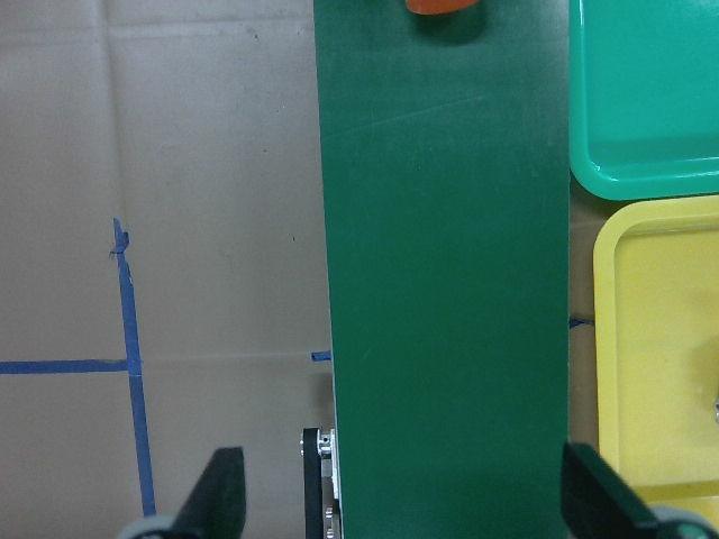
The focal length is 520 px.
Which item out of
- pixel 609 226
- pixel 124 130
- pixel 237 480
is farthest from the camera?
pixel 124 130

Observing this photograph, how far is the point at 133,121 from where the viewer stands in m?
0.380

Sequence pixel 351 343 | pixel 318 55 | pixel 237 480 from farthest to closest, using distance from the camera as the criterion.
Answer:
pixel 351 343, pixel 318 55, pixel 237 480

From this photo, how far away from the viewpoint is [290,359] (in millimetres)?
400

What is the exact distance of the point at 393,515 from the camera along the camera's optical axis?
0.340 m

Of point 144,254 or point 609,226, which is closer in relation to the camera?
point 609,226

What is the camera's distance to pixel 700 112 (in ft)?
1.223

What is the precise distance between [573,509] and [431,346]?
0.189m

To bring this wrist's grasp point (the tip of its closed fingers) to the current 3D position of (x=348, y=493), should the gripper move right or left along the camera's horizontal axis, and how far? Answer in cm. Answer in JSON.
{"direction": "left", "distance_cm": 2.2}

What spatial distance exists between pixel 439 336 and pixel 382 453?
0.278ft

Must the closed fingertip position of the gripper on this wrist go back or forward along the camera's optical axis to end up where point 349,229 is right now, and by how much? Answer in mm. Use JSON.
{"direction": "forward", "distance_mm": 155}

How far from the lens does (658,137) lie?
1.232 ft

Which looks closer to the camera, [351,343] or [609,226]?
[351,343]

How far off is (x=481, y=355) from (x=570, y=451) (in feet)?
0.613

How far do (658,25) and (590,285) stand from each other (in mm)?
192

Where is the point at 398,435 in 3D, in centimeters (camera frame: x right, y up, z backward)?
(2.1, -10.8, -33.2)

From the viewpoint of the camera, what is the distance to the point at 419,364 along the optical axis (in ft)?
1.071

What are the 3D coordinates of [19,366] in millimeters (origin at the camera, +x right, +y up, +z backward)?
(-271, -79, -404)

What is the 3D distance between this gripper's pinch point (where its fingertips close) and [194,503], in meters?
0.067

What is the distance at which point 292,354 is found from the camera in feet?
1.312

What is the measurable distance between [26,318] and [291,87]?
0.886 ft

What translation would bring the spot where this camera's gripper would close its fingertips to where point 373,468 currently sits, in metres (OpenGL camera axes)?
(-0.006, -0.071, -0.175)

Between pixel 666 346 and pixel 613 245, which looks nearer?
pixel 613 245

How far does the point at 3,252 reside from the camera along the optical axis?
1.289ft

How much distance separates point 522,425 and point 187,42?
1.151 ft

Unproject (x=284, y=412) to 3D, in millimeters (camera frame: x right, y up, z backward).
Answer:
(-64, -115, -406)

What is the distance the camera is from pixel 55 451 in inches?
16.22
